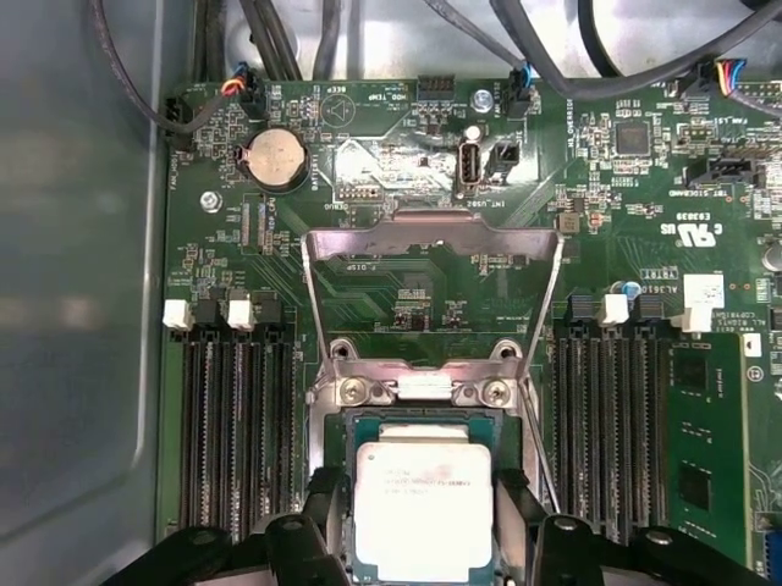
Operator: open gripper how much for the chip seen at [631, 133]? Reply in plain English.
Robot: The chip seen at [631, 133] is roughly 0.4 in across.
